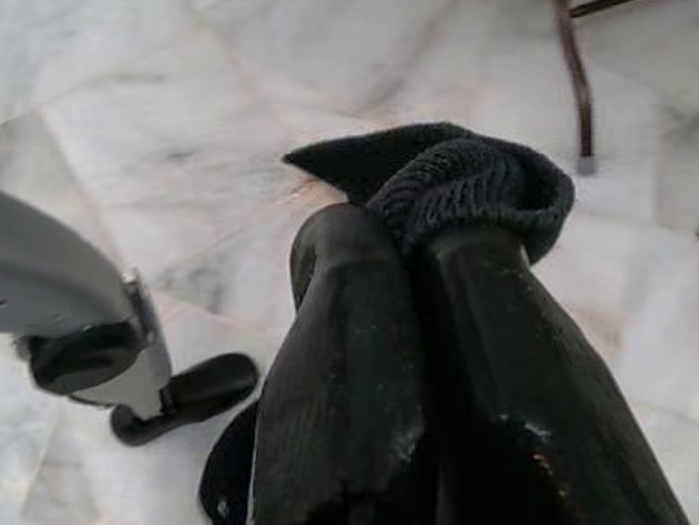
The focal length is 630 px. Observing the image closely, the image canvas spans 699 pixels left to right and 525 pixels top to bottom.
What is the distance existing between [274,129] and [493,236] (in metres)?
0.817

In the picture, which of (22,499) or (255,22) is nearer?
(22,499)

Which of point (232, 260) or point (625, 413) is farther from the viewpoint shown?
point (232, 260)

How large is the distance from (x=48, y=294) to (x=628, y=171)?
29.93 inches

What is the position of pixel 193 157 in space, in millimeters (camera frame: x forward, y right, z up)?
(851, -211, 142)

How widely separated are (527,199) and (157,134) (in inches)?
33.26

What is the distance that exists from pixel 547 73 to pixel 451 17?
0.164 m

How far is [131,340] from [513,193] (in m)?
0.377

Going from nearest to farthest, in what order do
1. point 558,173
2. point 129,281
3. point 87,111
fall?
1. point 558,173
2. point 129,281
3. point 87,111

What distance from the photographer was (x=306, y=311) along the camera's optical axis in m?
0.070

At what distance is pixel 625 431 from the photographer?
72 millimetres

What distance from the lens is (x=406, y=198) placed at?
0.274 ft

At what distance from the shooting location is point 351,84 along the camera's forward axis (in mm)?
890

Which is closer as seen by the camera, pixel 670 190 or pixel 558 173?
pixel 558 173

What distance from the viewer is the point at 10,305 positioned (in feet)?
1.067

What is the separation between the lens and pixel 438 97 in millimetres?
882

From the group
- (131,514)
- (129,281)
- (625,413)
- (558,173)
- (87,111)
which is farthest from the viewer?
(87,111)

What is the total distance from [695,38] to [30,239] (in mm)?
958

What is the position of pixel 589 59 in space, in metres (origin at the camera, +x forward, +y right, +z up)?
(0.913, 0.345, 0.292)

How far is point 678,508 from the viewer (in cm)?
7.4

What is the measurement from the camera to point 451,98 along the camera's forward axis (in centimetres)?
88.1

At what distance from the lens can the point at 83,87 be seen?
0.893 metres

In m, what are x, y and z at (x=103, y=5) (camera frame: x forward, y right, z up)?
(0.947, -0.371, 0.388)
